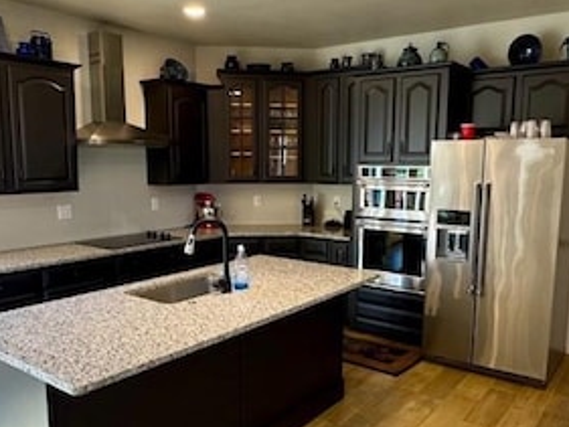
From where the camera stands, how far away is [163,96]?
4.82 meters

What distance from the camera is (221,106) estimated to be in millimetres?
5118

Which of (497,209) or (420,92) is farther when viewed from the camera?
(420,92)

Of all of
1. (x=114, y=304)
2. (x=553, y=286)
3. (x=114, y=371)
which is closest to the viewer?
(x=114, y=371)

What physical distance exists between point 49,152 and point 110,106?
707 mm

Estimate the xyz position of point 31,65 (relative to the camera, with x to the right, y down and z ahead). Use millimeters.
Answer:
(-1766, -1016, 3724)

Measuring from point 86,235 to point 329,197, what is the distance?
241 cm

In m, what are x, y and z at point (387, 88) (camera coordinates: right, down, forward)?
(0.89, -1.06, 4.59)

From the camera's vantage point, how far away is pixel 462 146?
3784 mm

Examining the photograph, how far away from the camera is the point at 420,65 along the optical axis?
4.33m

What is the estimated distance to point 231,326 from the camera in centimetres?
215

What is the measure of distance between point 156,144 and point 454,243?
2547mm

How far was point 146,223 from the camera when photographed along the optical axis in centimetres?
497

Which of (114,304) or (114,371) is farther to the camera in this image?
(114,304)

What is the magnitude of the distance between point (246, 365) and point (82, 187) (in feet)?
8.33

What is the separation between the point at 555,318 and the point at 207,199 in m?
3.29

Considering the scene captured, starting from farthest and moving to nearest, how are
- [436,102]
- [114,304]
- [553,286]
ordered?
1. [436,102]
2. [553,286]
3. [114,304]

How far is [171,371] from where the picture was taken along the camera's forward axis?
7.24 feet

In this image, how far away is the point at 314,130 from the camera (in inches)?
203

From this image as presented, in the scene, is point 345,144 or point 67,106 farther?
point 345,144

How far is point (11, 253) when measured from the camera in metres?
3.81

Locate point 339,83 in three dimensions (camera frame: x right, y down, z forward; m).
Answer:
(0.51, -1.19, 4.95)

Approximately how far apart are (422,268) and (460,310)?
0.48 meters
